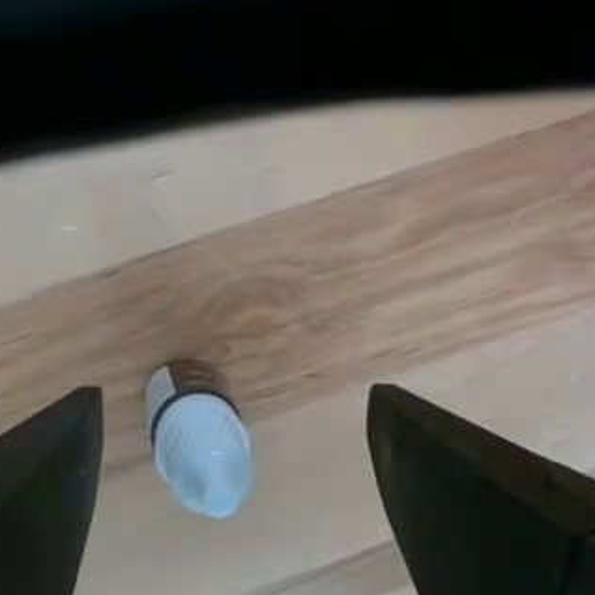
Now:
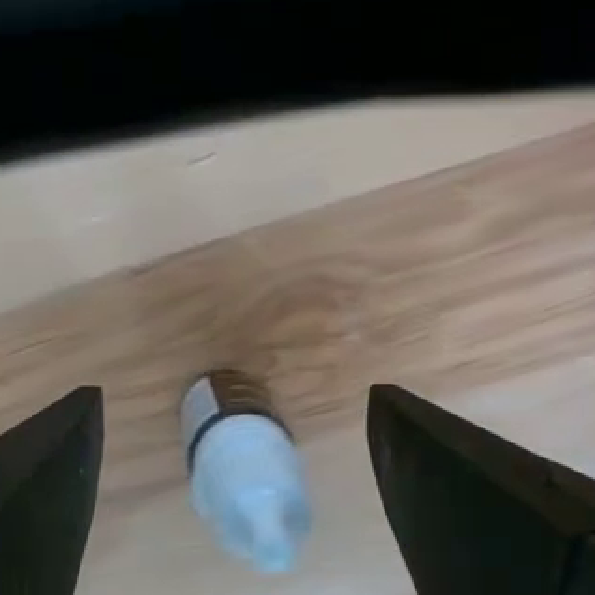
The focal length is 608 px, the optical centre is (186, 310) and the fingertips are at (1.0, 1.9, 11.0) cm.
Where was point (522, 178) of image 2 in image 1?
[432, 191]
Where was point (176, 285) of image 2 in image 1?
[139, 285]
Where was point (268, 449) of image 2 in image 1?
[218, 423]
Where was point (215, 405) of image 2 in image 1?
[172, 387]
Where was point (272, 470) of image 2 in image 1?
[221, 439]
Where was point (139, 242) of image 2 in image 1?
[106, 248]
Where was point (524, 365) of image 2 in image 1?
[441, 351]
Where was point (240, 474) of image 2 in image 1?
[194, 443]
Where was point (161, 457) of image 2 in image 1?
[131, 436]
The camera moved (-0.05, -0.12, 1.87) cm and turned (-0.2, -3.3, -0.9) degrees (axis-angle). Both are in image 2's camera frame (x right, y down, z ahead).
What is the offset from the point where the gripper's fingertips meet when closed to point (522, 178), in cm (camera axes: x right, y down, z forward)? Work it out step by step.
Same point in image 1: (432, 191)
Lens distortion: small
Without the rotation = (432, 191) rotated by (0.2, 3.3, 0.9) degrees = (476, 190)
Shift in x = 476 − 522 = -46 px
Pixels from centre = 476 − 186 = 290 px
Depth = (focal length × move right − pixels from centre × move ahead) / shift = (608 × (-0.05) − 290 × 1.87) / (-46) = (-30.4 − 542.3) / (-46) = -572.7 / (-46) = 12.5 cm
Right of the camera = (x − centre x) × depth / focal length = (522 − 186) × 12.5 / 608 = 6.9 cm
Down from the camera = (y − centre y) × depth / focal length = (178 − 310) × 12.5 / 608 = -2.7 cm
Offset = (right, down, depth) − fingertips = (6.9, -2.7, 12.5) − (1.0, 1.9, 11.0) = (5.9, -4.6, 1.5) cm
Would closing now pinch that exact spot? no
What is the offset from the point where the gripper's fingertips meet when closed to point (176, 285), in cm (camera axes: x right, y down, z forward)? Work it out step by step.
Same point in image 1: (139, 285)
Lens distortion: small
Without the rotation = (139, 285) rotated by (0.2, 3.3, 0.9) degrees = (175, 282)
Shift in y = 282 − 285 = -3 px, too small to triangulate
Depth by eye ≈ 12.7 cm
Right of the camera = (x − centre x) × depth / focal length = (176 − 186) × 12.7 / 608 = -0.2 cm
Down from the camera = (y − centre y) × depth / focal length = (285 − 310) × 12.7 / 608 = -0.5 cm
Offset = (right, down, depth) − fingertips = (-0.2, -0.5, 12.7) − (1.0, 1.9, 11.0) = (-1.2, -2.4, 1.7) cm
Would closing now pinch that exact spot? no
